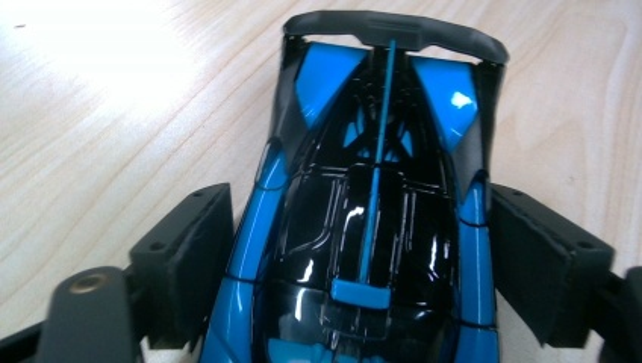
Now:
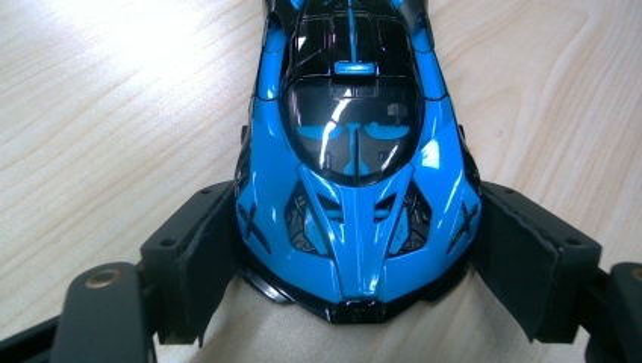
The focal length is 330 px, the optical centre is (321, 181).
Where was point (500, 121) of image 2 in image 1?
[568, 165]
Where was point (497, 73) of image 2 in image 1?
[550, 105]
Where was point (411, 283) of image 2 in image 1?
out of view
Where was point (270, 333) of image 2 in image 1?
out of view
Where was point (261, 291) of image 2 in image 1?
out of view
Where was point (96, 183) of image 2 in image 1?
hidden
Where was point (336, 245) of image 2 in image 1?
out of view
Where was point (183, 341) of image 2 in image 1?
on the gripper
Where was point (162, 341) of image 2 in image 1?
on the gripper
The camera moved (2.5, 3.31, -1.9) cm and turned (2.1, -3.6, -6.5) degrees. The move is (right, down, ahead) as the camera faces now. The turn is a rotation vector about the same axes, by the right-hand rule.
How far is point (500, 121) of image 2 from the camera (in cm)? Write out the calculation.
In image 1: (568, 165)
Lens distortion: small
Corrected for the turn = (568, 165) rotated by (-2.1, 3.6, 6.5) degrees = (602, 207)
Parallax in x = 602 - 500 = 102 px
Pixels from centre = 602 - 321 = 281 px
Depth = (focal length * move right - pixels from centre * move ahead) / parallax = (330 * 2.5 - 281 * (-1.9)) / 102 = (825 - (-533.9)) / 102 = 1358.9 / 102 = 13.3 cm
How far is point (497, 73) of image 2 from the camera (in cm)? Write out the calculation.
In image 1: (550, 105)
Lens distortion: small
Corrected for the turn = (550, 105) rotated by (-2.1, 3.6, 6.5) degrees = (587, 143)
Parallax in x = 587 - 497 = 90 px
Pixels from centre = 587 - 321 = 266 px
Depth = (focal length * move right - pixels from centre * move ahead) / parallax = (330 * 2.5 - 266 * (-1.9)) / 90 = (825 - (-505.4)) / 90 = 1330.4 / 90 = 14.8 cm
